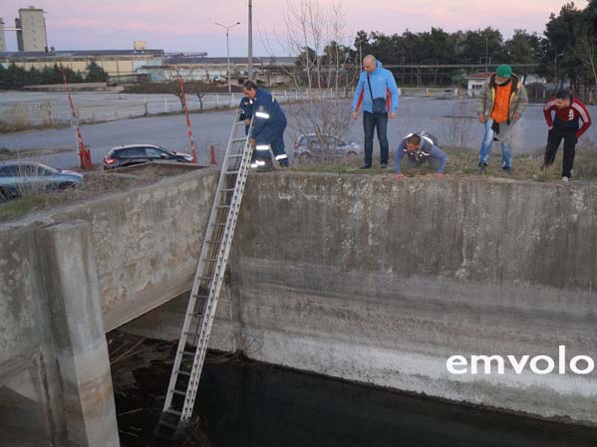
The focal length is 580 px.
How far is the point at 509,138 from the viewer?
9.79 m

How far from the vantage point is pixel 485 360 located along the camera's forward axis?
9022 millimetres

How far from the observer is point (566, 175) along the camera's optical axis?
28.9 feet

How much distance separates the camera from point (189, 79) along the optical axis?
213 feet

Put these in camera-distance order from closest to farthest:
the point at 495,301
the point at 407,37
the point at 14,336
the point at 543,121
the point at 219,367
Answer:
the point at 14,336 < the point at 495,301 < the point at 219,367 < the point at 543,121 < the point at 407,37

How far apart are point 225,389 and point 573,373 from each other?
5736 millimetres

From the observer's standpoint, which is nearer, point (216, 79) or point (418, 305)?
point (418, 305)

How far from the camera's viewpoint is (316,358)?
10.2 meters

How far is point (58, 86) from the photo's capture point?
74.6m

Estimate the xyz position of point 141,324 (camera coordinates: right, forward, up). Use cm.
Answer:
(-314, 1173, -201)

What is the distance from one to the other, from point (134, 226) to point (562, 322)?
653cm

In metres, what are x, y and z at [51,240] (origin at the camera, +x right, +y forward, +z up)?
(-2.92, 6.97, -0.20)

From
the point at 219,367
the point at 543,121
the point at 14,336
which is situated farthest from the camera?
the point at 543,121

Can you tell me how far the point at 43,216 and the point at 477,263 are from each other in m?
6.20

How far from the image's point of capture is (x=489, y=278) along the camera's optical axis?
347 inches

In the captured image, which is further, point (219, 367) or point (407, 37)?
point (407, 37)

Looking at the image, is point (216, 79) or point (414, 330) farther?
point (216, 79)

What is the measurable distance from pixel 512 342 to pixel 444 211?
2281 millimetres

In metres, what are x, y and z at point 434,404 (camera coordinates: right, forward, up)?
(2.22, 9.44, -2.97)

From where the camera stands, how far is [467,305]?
899cm

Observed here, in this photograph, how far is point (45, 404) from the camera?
7.40 meters

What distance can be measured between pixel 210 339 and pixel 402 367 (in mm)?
3695

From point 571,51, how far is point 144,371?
4031cm
